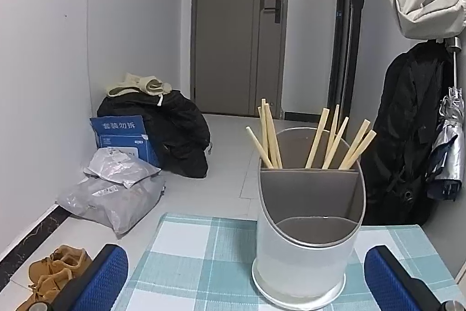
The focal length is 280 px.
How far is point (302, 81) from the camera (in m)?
2.459
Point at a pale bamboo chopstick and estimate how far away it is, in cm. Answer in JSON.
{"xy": [310, 162], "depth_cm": 31.7}
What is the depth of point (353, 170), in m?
0.290
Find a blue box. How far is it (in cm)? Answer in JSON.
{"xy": [126, 133], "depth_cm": 125.6}
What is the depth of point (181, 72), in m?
2.502
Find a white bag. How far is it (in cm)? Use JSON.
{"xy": [440, 16], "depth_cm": 38.2}
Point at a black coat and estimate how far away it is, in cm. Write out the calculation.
Location: (177, 129)
Opposite edges: (151, 142), (186, 98)
Size in pixels = √((186 - 151)² + (142 - 98)²) = 56 px
Real size ≈ 27.7 cm
Depth = focal length × real size / size in pixels = 280 × 27.7 / 56 = 138.5 cm
